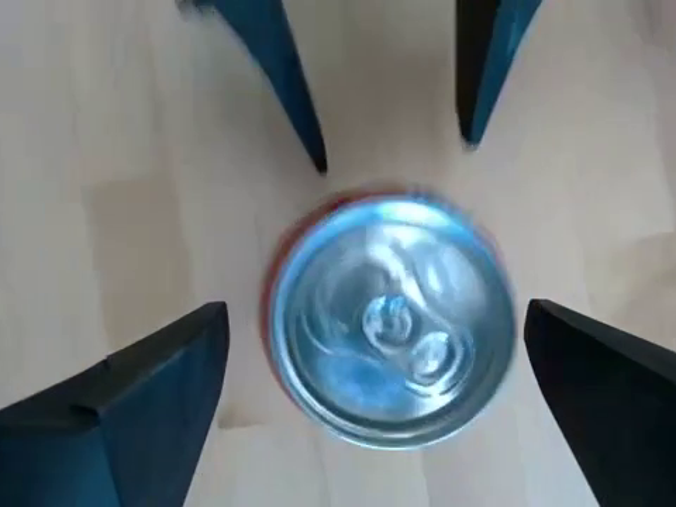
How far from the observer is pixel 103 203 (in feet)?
0.74

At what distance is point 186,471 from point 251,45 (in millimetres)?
119

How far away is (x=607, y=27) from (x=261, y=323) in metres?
0.22

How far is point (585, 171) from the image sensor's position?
218 mm

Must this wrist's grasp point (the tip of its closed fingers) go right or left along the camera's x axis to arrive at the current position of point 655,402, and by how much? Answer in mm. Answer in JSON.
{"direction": "right", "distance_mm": 39}

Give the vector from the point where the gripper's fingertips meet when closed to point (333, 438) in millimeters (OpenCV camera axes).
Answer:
(-13, 70, 109)

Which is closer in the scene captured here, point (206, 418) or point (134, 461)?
point (134, 461)

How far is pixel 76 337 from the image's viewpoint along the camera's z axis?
223mm

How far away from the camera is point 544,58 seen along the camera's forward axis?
8.67 inches

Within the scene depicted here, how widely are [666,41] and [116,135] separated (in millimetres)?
271

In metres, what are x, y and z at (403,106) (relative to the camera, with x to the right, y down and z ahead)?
(0.031, -0.071, 0.221)

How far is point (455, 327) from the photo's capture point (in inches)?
4.02

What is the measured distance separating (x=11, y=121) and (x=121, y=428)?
0.23m

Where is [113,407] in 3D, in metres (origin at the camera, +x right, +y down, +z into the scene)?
(-0.030, 0.021, 0.061)

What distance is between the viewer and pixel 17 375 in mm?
223

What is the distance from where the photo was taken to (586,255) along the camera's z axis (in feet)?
0.71

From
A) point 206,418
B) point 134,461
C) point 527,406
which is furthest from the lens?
point 527,406

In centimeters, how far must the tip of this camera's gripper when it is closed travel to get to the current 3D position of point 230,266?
13.0

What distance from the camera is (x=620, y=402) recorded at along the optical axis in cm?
7.8

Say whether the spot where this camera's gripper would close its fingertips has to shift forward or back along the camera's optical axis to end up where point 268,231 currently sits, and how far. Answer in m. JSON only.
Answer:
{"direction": "forward", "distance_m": 0.113}

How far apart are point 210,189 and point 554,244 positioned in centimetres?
16.7

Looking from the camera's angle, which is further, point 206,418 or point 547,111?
point 547,111

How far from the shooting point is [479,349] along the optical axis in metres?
0.10

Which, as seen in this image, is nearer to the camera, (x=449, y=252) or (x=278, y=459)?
(x=449, y=252)

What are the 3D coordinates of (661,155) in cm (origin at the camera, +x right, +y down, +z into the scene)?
(15.4, -4.7, 21.8)

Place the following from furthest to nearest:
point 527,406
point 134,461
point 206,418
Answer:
point 527,406, point 206,418, point 134,461

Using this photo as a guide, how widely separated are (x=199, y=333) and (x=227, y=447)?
156 millimetres
